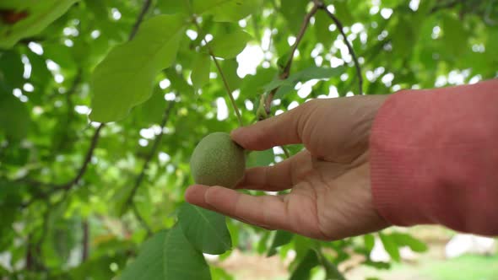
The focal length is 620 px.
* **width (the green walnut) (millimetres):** 41
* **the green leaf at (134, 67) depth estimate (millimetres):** 418
